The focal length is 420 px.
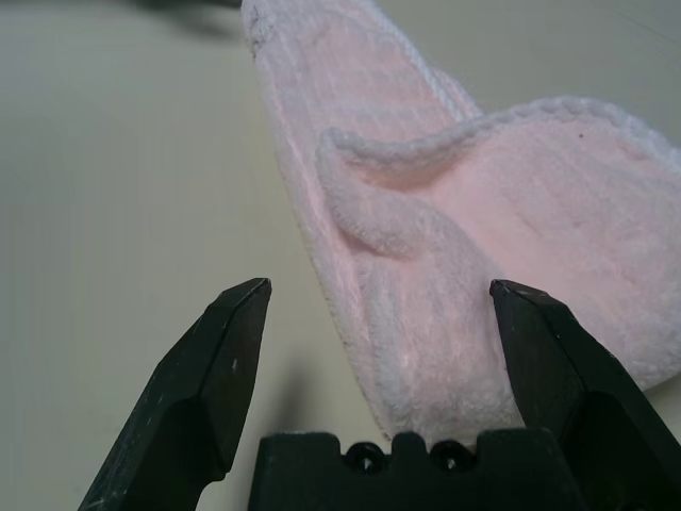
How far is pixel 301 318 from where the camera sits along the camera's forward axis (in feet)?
0.551

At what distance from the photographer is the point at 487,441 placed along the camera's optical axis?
64mm

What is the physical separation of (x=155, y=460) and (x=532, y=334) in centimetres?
8.2

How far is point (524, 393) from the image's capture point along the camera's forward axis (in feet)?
0.322

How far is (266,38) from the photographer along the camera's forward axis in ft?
0.940

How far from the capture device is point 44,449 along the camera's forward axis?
0.129 metres

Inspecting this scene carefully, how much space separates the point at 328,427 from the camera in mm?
142

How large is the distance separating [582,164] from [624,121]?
0.080 feet

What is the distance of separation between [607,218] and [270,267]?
13.0cm

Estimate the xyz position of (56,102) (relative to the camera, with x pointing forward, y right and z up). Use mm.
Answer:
(248, -166, 91)

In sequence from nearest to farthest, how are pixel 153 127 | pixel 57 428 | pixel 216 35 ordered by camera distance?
pixel 57 428 < pixel 153 127 < pixel 216 35

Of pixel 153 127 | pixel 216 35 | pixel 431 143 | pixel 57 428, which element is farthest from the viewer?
pixel 216 35

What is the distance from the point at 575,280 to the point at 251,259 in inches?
4.94

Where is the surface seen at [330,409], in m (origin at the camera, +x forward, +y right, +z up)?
(0.146, -0.002, -0.053)

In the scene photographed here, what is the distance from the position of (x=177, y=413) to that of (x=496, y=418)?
0.299 ft

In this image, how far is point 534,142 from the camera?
0.560ft

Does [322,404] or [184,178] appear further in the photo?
[184,178]

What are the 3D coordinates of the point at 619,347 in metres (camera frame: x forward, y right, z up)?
(0.131, 0.089, -0.029)

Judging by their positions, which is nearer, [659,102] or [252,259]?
[252,259]

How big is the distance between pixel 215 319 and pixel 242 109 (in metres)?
0.199

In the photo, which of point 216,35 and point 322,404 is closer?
point 322,404

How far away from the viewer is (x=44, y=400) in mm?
138

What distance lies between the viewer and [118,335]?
0.510 ft
